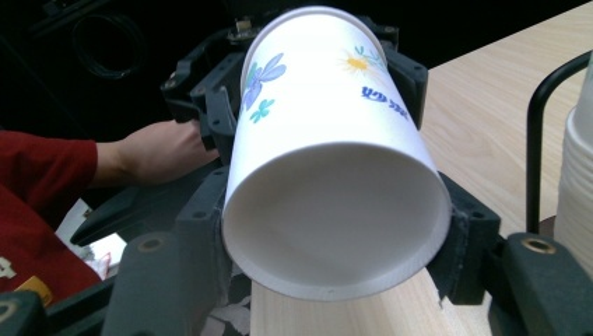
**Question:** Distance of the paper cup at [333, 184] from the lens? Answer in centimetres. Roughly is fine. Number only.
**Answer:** 6

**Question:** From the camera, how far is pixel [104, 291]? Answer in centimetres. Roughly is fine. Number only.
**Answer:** 6

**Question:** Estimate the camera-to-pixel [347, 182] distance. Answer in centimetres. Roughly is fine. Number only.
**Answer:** 6

